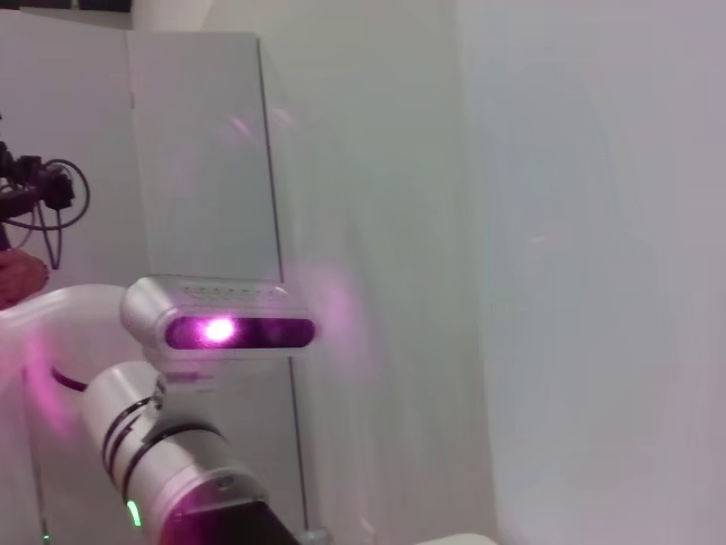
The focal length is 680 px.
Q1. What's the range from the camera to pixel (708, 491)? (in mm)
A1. 538 millimetres.

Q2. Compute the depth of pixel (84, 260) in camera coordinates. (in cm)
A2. 173.4 centimetres.

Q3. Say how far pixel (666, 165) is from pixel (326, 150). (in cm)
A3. 109.7 centimetres.

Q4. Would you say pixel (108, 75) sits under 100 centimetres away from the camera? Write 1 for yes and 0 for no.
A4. 0

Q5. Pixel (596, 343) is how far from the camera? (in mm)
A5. 633 millimetres.

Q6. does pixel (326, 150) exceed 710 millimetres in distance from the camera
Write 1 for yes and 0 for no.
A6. 1

